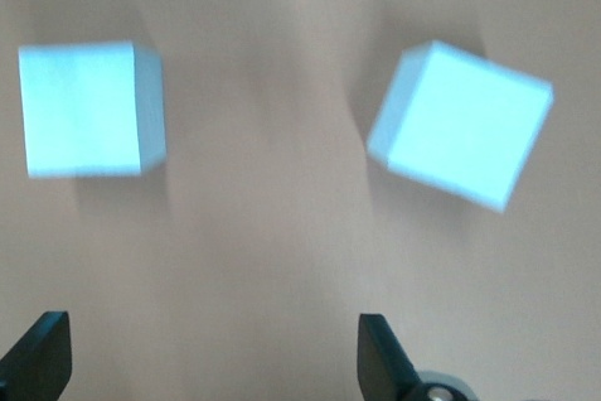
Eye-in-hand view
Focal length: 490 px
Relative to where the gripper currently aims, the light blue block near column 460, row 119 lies 0.111 metres right and 0.074 metres up.
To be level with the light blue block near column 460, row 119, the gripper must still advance 0.070 metres.
